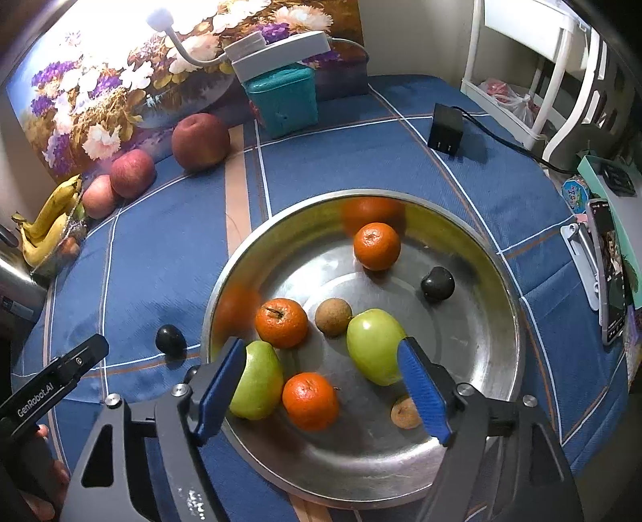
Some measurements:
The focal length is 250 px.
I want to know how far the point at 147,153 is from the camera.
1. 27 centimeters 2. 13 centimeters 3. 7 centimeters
1.
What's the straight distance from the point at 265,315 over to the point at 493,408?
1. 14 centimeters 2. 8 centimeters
1.
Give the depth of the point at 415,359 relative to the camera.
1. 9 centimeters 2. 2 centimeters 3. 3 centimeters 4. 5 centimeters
1.
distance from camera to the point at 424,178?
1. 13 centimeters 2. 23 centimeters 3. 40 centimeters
2.
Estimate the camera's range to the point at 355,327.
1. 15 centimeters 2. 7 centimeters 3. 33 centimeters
1.
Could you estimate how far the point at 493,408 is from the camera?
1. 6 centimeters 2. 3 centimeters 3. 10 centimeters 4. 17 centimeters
1.
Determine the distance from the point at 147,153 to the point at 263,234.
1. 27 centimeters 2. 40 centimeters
1.
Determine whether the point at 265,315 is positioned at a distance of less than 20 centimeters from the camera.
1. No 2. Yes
2.
